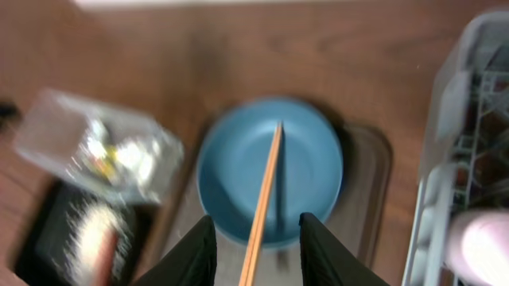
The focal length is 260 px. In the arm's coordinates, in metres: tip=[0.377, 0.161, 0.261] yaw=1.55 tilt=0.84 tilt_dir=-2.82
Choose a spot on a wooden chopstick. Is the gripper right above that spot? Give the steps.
Wooden chopstick: at (258, 222)
Spot straight below the gripper: (326, 236)
Error right in the picture ≈ -0.075 m
Error up in the picture ≈ 0.017 m
Picture right, in the arm's axes = (cos(yaw), sin(yaw)) = (cos(1.55), sin(1.55)) = (0.021, 1.000)
Picture up, in the arm's axes = (-sin(yaw), cos(yaw)) = (-1.000, 0.021)
Move = error right × picture right + error up × picture up = -0.075 × (0.021, 1.000) + 0.017 × (-1.000, 0.021) = (-0.019, -0.075) m
Goal = tip + move = (0.377, 0.161) + (-0.019, -0.075) = (0.358, 0.086) m
Length of the move = √((-0.019)² + (-0.075)²) = 0.077 m
Lined up (within 0.02 m)? 0.077 ≥ 0.02, so no
